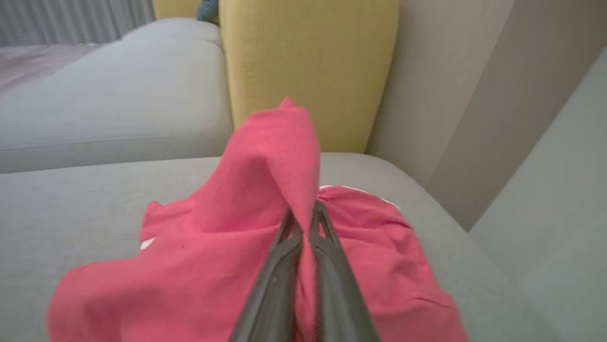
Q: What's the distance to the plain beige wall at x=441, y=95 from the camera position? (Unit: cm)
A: 36.1 cm
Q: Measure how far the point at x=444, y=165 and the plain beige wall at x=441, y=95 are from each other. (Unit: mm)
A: 113 mm
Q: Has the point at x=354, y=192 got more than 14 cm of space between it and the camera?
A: yes
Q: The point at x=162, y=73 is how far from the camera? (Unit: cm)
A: 69.9 cm
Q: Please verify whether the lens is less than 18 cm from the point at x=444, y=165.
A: no
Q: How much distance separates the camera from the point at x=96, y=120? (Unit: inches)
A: 18.3 in
